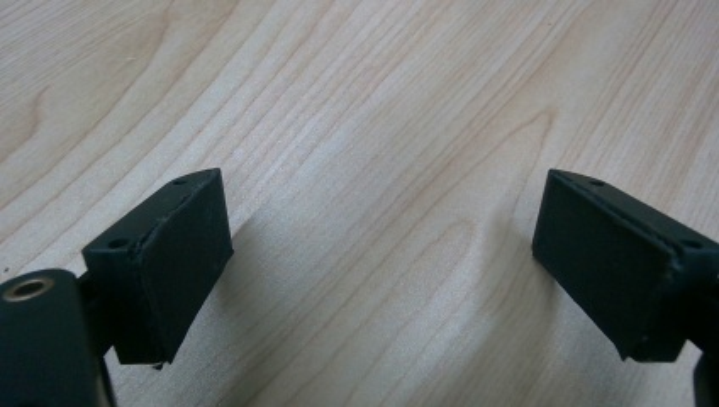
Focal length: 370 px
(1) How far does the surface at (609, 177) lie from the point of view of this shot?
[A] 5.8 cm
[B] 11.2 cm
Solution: B
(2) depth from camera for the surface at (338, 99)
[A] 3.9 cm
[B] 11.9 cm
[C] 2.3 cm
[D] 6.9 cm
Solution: B
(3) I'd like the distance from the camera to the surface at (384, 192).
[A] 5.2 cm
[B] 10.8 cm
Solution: B
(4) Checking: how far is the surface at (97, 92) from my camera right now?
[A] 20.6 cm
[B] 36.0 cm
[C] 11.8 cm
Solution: C
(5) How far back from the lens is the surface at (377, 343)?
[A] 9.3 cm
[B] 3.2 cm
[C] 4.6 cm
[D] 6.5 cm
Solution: A
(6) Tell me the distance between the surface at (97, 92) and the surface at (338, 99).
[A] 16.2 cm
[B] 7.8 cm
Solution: B
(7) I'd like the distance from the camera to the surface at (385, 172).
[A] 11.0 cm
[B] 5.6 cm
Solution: A
